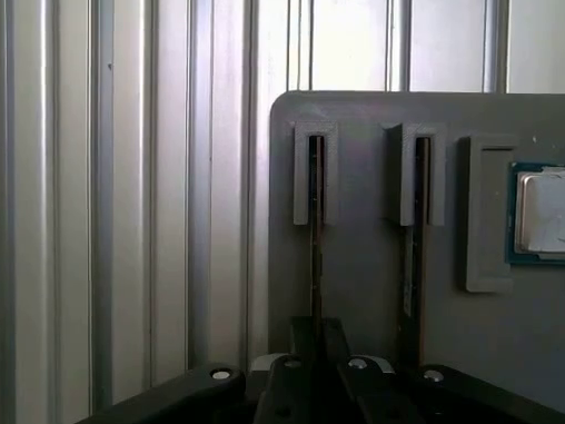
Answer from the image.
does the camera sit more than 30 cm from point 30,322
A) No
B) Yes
A)

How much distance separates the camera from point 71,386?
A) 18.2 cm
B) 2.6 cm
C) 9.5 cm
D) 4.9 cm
A)

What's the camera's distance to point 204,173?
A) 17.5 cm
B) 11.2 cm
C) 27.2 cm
A)

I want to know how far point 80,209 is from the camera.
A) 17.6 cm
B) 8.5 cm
A)

